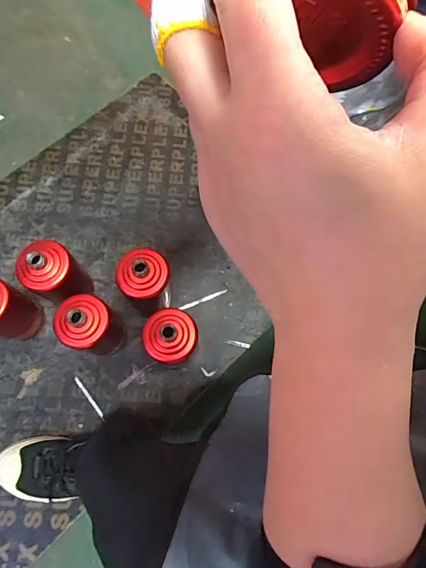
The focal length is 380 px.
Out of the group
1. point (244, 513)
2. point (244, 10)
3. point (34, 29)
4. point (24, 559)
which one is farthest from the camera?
point (34, 29)

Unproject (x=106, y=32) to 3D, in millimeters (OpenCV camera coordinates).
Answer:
(-294, -694, 1058)

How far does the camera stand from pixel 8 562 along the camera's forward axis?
24.02 inches

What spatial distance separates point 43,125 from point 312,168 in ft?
3.449

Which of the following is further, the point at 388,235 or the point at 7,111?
the point at 7,111

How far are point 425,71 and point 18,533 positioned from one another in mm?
793

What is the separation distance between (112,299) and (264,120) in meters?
0.670

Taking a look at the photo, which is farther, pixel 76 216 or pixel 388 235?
pixel 76 216

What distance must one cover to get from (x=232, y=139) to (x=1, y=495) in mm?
747

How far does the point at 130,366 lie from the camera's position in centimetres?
72.1

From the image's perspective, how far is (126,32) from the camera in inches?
42.24

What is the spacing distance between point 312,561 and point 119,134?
2.818 feet

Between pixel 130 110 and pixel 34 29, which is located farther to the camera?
pixel 34 29

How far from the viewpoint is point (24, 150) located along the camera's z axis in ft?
3.181

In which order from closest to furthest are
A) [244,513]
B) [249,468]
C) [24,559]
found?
[244,513] → [249,468] → [24,559]

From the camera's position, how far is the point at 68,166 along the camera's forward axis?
0.816 meters

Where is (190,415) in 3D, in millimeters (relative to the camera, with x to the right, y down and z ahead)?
(-41, 236, 688)

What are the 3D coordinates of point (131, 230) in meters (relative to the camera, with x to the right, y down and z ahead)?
(-0.167, -0.110, 0.786)

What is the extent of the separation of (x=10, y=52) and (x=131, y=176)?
594 millimetres

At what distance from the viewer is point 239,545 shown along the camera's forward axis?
0.671ft

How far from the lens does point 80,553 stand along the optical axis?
71.3cm

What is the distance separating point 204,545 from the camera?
0.659ft

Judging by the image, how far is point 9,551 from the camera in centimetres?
61.8
